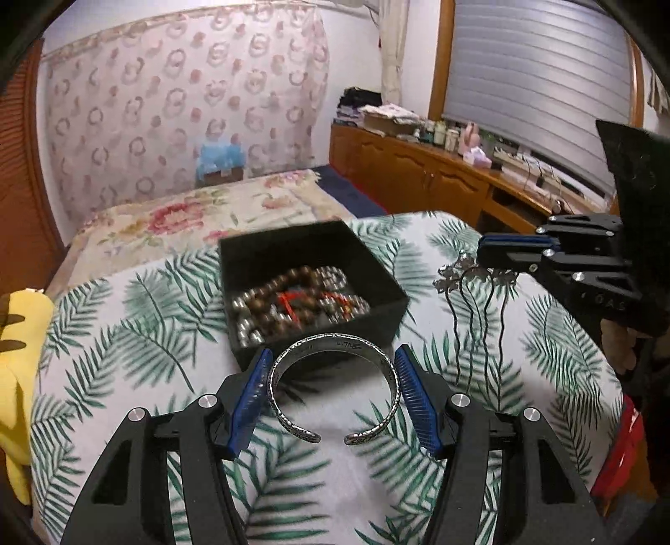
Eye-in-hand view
### Find the distance between the spot at pixel (117,220) and the spot at pixel (392,497). In cm, please.
About 135.6 cm, straight-line.

### Find the depth of the spot at pixel (385,120). In cm, please.
Somewhere near 148.3 cm.

### Does the spot at pixel (392,497) appear deeper in the image than the spot at pixel (117,220)? Reply YES or NO.
NO

### Which is closer: the spot at pixel (475,233), the spot at pixel (184,458)?
The spot at pixel (184,458) is closest.

### Is it the case that the spot at pixel (123,285) is closer to the camera than the spot at pixel (243,357)? Reply YES or NO.
NO

